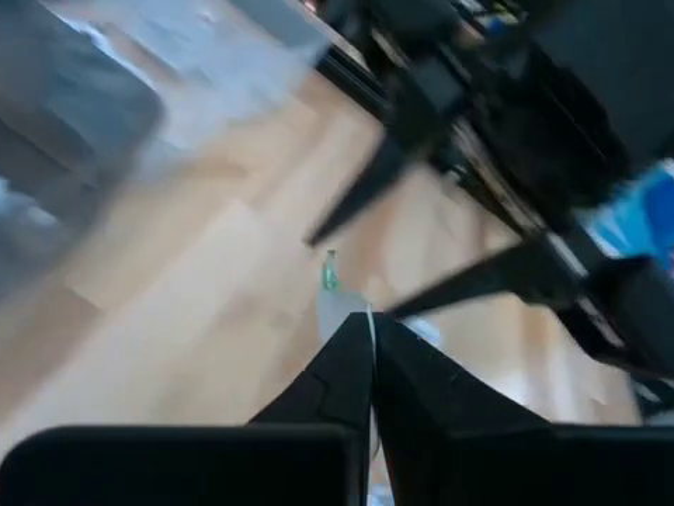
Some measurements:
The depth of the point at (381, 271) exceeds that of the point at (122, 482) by 37.2 cm.
